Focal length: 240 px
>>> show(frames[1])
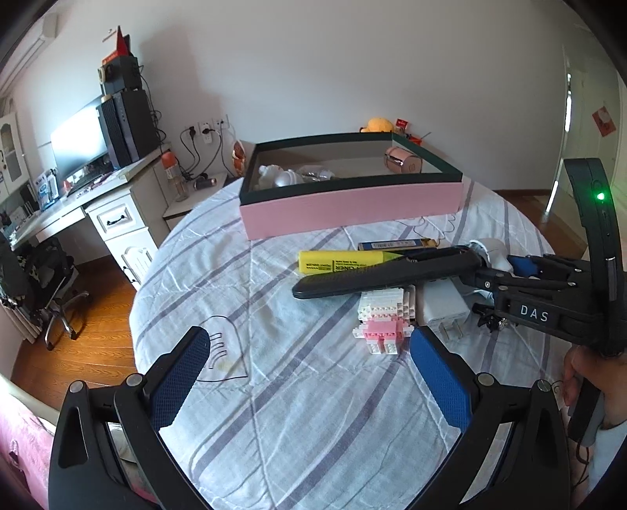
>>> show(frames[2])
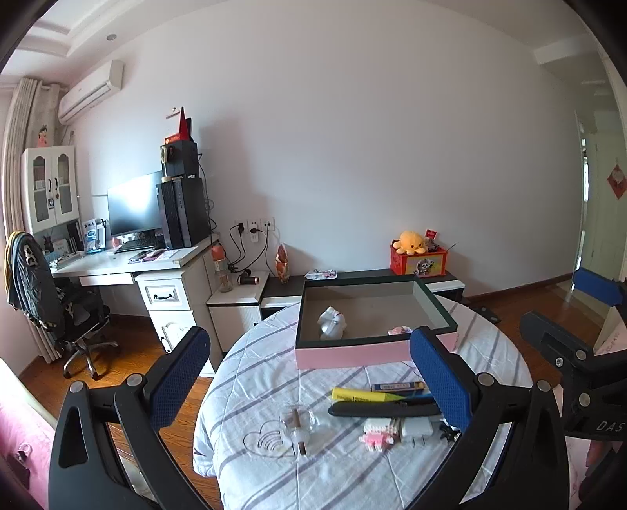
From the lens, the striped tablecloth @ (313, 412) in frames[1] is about 0.128 m away.
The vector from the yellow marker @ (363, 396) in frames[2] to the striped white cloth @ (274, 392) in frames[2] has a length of 0.132 m.
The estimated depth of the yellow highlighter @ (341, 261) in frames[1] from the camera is 0.207 m.
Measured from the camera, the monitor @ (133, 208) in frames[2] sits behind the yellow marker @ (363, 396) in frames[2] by 0.982 m.
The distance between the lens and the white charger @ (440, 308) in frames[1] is 0.156 m.
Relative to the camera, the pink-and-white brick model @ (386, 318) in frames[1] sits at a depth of 0.156 m.
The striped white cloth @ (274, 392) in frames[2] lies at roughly 0.324 m from the camera.
